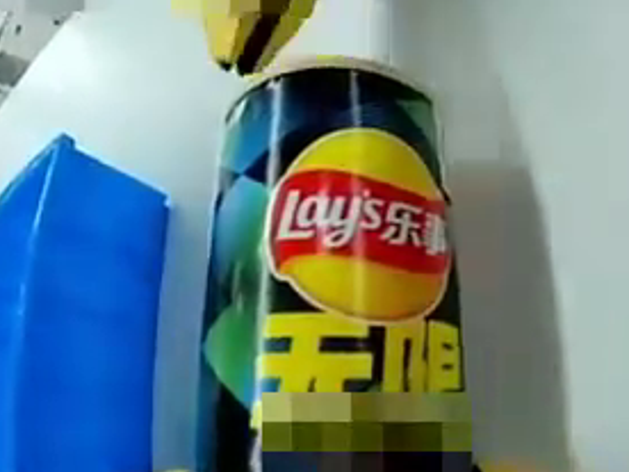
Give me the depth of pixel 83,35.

That's 575 millimetres.

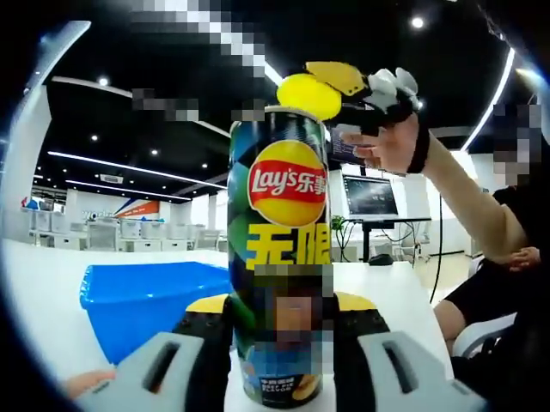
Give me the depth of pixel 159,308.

That's 122 millimetres.

